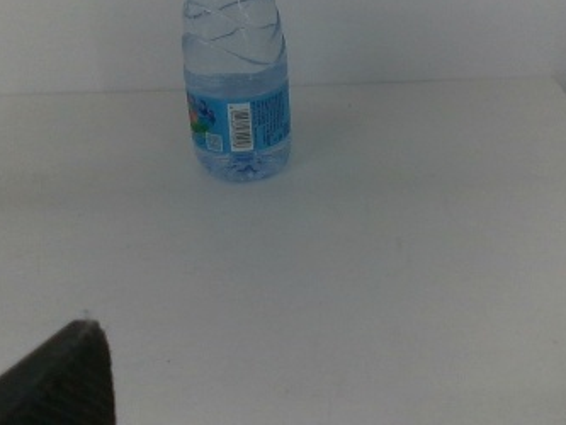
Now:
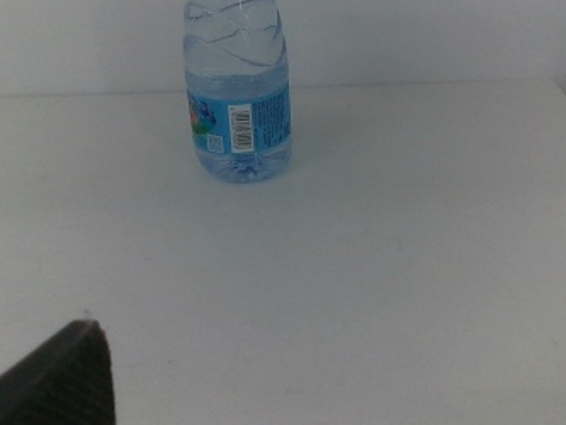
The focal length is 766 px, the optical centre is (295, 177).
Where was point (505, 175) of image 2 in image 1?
[506, 174]
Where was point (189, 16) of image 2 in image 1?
[188, 14]
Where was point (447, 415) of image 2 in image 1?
[448, 415]
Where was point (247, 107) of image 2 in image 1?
[246, 106]
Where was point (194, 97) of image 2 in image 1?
[193, 96]
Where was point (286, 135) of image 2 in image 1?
[285, 133]
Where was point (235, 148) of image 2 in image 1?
[234, 147]
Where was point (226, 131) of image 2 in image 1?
[226, 130]
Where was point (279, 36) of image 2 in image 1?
[278, 34]
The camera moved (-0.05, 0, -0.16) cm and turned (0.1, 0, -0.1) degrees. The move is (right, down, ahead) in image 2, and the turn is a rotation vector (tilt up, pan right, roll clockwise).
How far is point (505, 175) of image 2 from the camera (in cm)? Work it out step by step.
Same point in image 1: (506, 174)
Lens distortion: small
Without the rotation = (506, 174) rotated by (-0.1, 0, 0.1) degrees = (506, 176)
Disparity in x = 506 - 505 = 1 px, too small to triangulate
Depth by eye: about 50.4 cm
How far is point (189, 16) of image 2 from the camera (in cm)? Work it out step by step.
Same point in image 1: (188, 14)
Lens distortion: small
Without the rotation = (188, 14) rotated by (-0.1, 0, 0.1) degrees = (188, 15)
Disparity in x = 188 - 189 = -1 px, too small to triangulate
Depth by eye: about 47.1 cm
